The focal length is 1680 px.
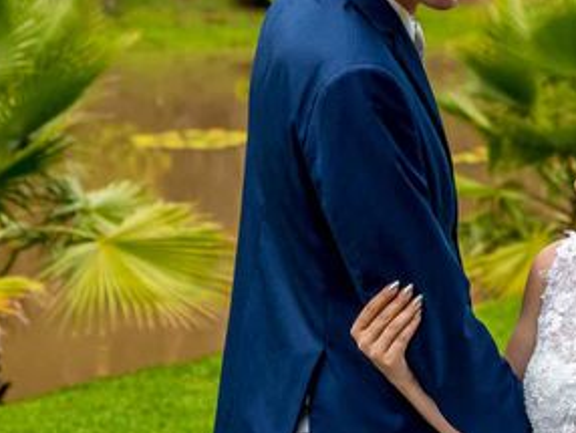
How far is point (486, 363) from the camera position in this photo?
2847mm

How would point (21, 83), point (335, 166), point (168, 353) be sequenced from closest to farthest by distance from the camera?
1. point (335, 166)
2. point (21, 83)
3. point (168, 353)

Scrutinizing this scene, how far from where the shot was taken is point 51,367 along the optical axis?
10.00 meters

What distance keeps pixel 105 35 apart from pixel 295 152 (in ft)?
19.8

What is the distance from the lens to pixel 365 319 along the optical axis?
9.08 feet

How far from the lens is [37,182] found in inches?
343

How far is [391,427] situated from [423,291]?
10.9 inches

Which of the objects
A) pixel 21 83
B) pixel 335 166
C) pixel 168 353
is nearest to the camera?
pixel 335 166

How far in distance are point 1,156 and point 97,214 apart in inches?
32.1

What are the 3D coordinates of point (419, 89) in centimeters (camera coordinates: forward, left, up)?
(290, -23, 22)

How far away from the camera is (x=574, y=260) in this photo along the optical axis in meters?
3.20

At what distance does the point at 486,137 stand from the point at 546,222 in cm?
80

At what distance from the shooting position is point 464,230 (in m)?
9.92

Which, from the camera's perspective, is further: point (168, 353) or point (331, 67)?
point (168, 353)

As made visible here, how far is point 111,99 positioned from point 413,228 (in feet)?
63.3

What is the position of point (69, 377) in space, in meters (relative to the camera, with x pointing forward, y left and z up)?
(9.82, 1.27, -0.94)

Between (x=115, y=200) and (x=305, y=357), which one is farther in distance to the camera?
(x=115, y=200)

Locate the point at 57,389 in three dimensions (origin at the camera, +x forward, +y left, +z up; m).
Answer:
(9.25, 1.27, -0.95)

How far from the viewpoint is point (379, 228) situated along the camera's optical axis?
2732 millimetres

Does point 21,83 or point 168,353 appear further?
point 168,353

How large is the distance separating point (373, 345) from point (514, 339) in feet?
1.95

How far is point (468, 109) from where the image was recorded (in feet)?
32.1

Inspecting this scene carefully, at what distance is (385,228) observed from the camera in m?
2.73
